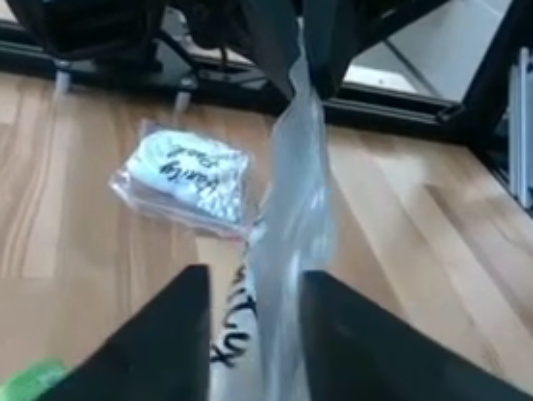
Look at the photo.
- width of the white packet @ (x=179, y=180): 8.6 cm
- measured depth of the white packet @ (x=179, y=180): 43.6 cm
